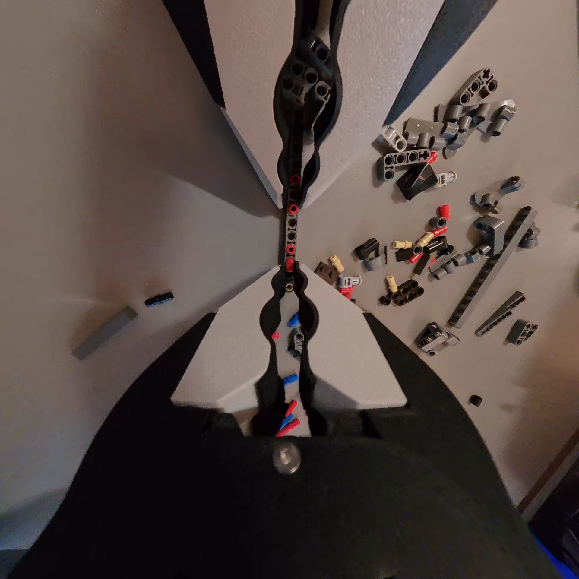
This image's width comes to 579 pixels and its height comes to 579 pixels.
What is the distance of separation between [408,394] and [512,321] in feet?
0.748

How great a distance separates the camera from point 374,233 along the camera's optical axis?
169 mm

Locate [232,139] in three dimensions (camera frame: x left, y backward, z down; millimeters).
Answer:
(32, -136, -84)

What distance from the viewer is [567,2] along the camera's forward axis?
143mm

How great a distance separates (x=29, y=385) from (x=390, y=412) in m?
0.221

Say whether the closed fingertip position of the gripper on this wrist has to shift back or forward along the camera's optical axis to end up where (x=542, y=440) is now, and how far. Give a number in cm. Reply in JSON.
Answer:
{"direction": "forward", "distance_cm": 13.9}

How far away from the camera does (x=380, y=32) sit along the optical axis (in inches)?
2.70

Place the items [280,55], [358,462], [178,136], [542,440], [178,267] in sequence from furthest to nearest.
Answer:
[542,440] → [178,267] → [178,136] → [280,55] → [358,462]

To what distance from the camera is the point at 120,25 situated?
113mm

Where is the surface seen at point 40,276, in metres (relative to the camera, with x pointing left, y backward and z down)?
(0.143, -0.140, -0.008)

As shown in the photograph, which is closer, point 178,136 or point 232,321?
point 232,321

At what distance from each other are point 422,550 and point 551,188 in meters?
0.255

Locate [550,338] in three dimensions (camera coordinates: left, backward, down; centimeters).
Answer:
(-25.3, -23.5, 4.7)

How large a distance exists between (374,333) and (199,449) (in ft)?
0.203

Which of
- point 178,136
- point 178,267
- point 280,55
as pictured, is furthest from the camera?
point 178,267

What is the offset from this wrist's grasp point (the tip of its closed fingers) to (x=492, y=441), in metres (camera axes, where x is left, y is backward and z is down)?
(-0.228, -0.120, 0.185)

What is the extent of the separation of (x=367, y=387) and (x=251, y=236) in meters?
0.116

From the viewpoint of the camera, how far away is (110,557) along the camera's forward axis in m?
0.038

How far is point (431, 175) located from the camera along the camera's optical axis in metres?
0.149

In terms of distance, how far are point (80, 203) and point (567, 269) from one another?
0.364 meters

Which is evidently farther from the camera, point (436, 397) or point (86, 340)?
point (86, 340)

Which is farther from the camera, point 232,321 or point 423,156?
point 423,156

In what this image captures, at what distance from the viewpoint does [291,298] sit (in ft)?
0.569

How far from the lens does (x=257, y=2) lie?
2.53 inches

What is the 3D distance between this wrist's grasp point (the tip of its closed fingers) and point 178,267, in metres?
0.070

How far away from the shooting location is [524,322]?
213mm

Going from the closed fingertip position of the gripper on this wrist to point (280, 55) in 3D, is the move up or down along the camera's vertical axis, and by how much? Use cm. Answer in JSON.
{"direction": "up", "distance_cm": 5.7}
